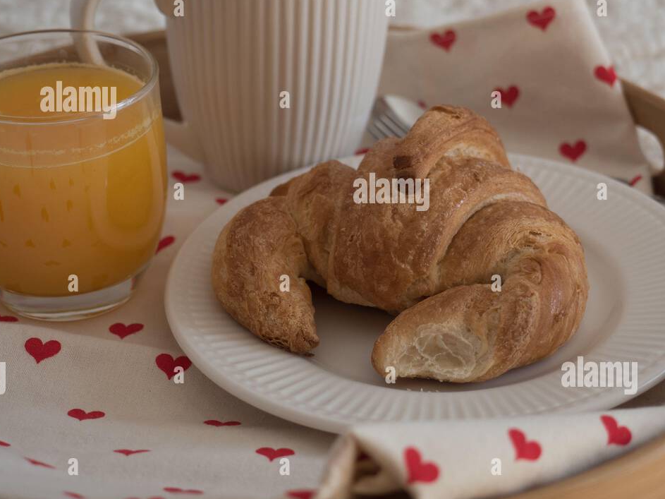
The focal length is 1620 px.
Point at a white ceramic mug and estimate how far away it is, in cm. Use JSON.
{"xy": [266, 21], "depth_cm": 61.5}
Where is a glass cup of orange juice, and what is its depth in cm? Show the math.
Position in the image: (55, 167)
Opposite edges: (41, 32), (71, 319)
Size in the image = √((71 − 41)² + (319 − 32)²) = 289 px
Physical size ≈ 10.1 cm
Distance from the camera = focal length × physical size ÷ size in the image = 1620 × 10.1 ÷ 289 = 56.6 cm
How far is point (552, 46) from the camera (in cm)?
68.2
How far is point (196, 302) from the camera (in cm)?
56.3
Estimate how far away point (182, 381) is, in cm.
55.1
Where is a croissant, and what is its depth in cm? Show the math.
Position in the image: (413, 255)
Opposite edges: (216, 246), (584, 262)
Size in the image = √((584 − 216)² + (262 − 246)²) = 368 px
Physical size ≈ 12.5 cm
Distance from the camera = focal length × physical size ÷ size in the image = 1620 × 12.5 ÷ 368 = 55.0 cm
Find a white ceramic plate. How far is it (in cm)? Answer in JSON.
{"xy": [344, 375], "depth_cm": 54.1}
